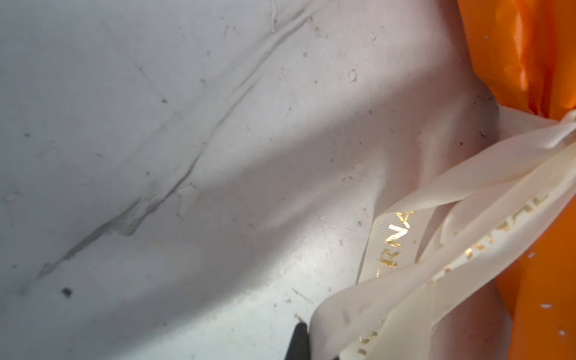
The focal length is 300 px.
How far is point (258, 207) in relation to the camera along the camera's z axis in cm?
11.4

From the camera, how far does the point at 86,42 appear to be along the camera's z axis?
88 millimetres

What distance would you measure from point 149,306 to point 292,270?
0.167 ft

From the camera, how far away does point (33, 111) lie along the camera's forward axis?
87mm

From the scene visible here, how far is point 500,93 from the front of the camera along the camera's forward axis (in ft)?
0.412

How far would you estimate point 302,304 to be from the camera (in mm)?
128

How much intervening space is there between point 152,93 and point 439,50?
117 mm

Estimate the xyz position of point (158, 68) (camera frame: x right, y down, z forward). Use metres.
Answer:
(-0.039, -0.032, 0.095)

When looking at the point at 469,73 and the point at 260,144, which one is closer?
the point at 260,144

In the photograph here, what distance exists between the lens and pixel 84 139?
0.092 m

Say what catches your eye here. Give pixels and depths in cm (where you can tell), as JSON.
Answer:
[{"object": "ribbon", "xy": [496, 166]}, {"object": "wrap", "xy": [543, 0], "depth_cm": 9.9}]

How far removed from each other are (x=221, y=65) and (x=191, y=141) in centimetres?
2.5

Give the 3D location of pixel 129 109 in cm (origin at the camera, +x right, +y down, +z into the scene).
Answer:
(-4.7, -2.0, 9.5)

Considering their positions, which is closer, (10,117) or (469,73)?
(10,117)

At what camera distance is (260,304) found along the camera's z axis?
0.121 metres

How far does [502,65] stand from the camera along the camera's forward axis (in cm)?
11.3
